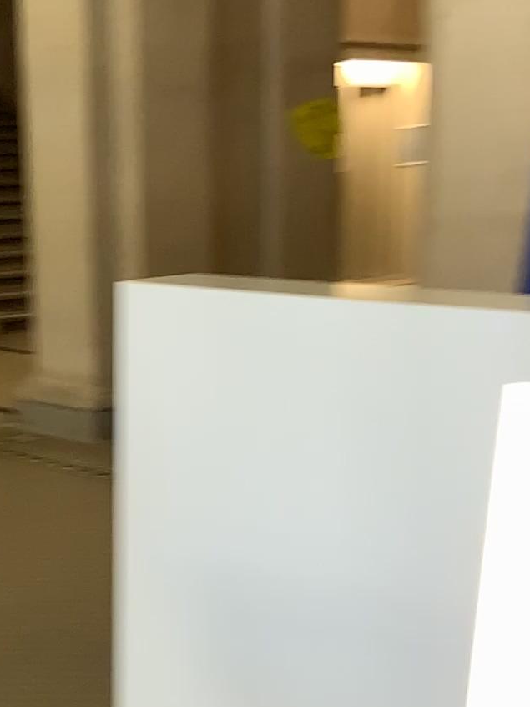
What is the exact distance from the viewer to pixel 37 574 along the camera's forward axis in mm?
4592

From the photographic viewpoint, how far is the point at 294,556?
2.71 m

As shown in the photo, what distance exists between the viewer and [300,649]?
2745 mm

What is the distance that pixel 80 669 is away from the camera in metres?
3.73

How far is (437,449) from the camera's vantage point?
243 cm

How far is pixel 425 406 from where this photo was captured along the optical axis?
243 cm

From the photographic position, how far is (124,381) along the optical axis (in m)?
2.97

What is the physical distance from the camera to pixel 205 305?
278cm
